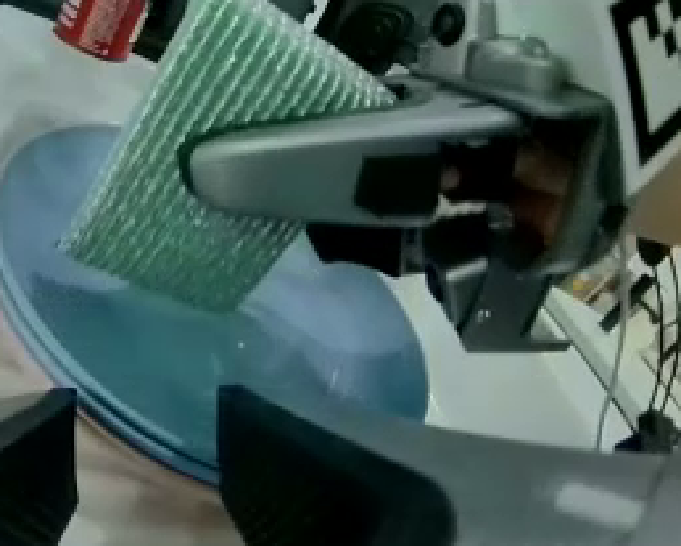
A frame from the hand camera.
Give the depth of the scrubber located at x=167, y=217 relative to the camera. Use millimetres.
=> 131
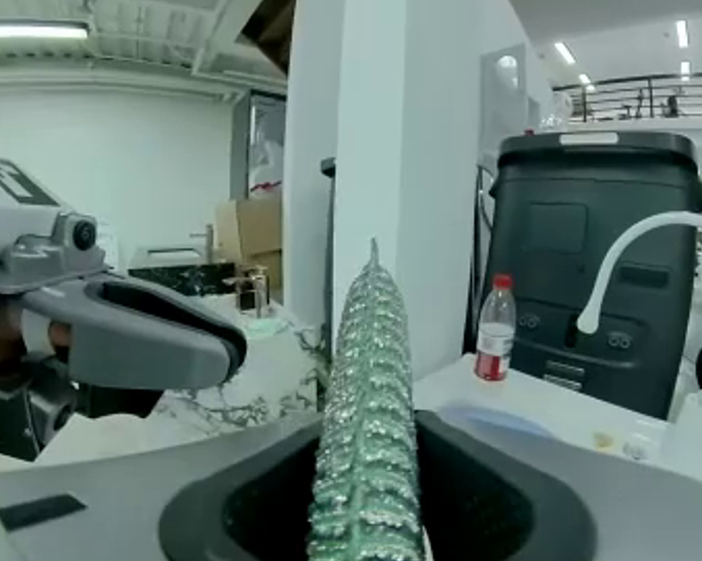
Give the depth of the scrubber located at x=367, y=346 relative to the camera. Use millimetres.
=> 83
